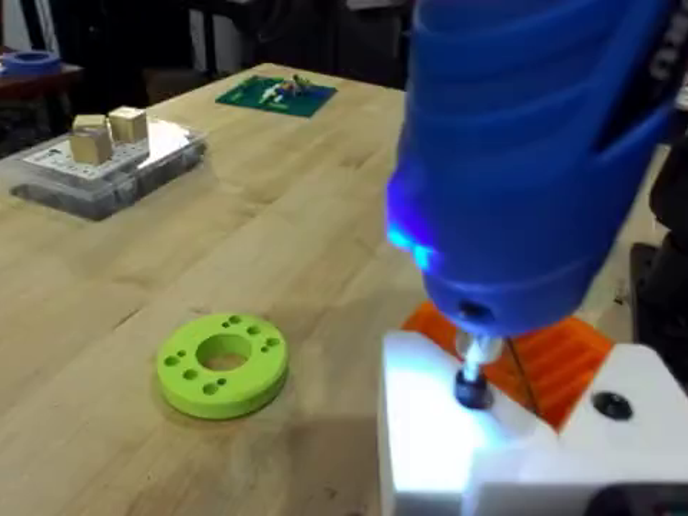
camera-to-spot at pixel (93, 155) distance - 0.53 m
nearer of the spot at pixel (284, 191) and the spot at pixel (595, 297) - the spot at pixel (595, 297)
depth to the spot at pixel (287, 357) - 0.38 m
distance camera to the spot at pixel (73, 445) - 0.32 m
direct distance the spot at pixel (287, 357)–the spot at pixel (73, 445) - 0.14 m
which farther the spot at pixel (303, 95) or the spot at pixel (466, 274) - the spot at pixel (303, 95)
